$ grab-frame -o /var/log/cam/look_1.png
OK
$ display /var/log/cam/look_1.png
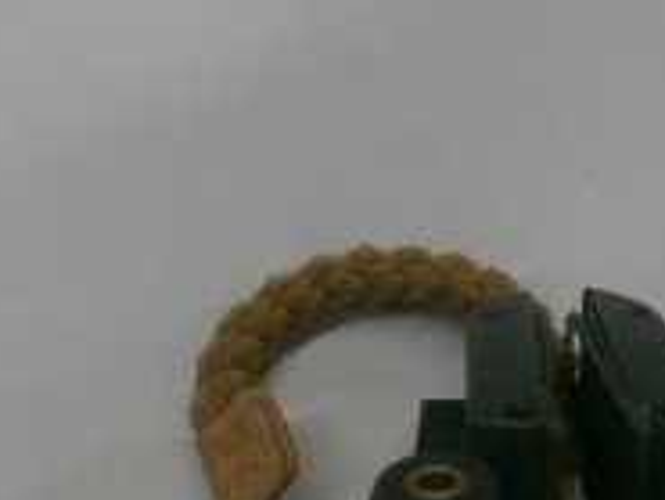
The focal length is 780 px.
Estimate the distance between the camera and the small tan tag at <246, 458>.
96 millimeters
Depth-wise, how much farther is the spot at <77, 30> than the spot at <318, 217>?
26 millimeters
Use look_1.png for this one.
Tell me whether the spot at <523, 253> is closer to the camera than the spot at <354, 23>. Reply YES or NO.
YES
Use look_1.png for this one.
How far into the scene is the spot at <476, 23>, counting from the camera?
148 millimeters
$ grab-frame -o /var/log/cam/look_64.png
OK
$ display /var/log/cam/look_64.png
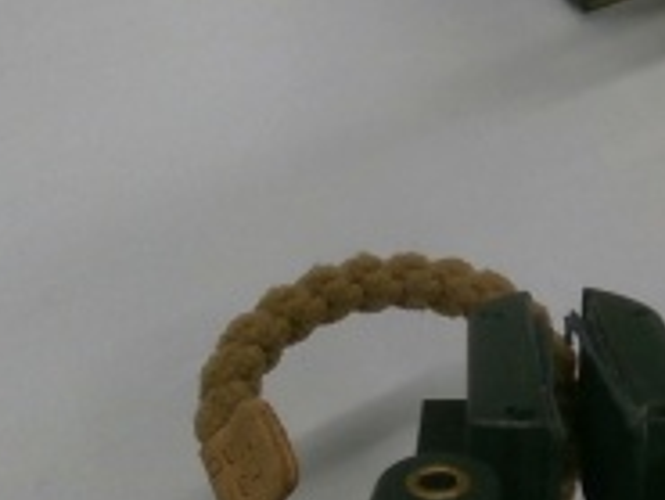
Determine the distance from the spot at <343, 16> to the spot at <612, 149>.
80 millimeters
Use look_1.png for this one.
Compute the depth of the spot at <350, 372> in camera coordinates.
116 millimeters
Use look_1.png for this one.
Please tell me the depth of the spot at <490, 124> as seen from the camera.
137 millimeters
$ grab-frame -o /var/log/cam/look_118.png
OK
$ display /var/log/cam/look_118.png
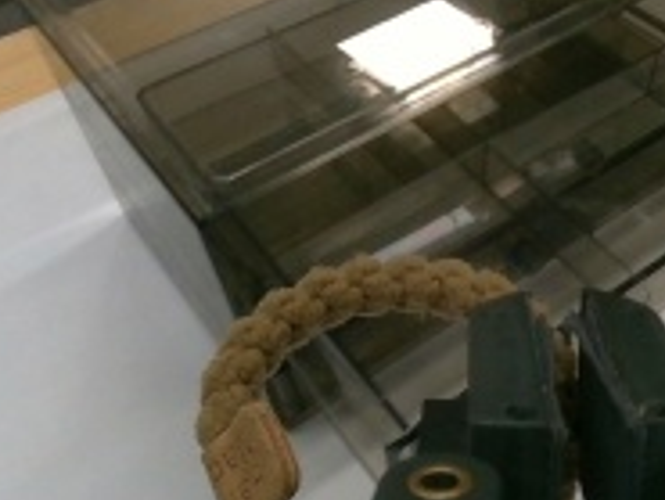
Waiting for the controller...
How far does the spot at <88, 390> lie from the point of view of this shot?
291 millimeters
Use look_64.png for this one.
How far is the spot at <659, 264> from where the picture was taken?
163 millimeters
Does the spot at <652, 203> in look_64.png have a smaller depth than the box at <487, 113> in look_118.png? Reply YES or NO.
YES
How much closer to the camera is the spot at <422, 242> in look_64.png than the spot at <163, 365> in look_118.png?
122 millimeters
